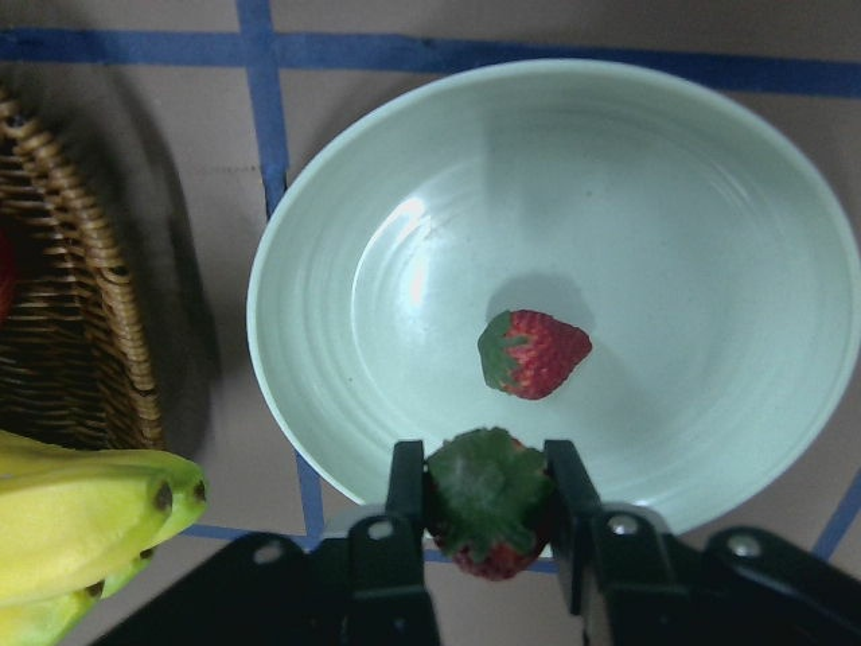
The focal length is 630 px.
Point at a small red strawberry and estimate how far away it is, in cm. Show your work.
Position in the image: (530, 350)
Edges: (482, 334), (570, 372)
Size in pixels = sqrt((570 - 482)**2 + (372 - 334)**2) = 96 px
True size ~ 3.2 cm
Depth = focal length * true size / size in pixels = 630 * 3.2 / 96 = 21.0 cm
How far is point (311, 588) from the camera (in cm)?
10.3
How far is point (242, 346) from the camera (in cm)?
25.1
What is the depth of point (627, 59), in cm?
17.7
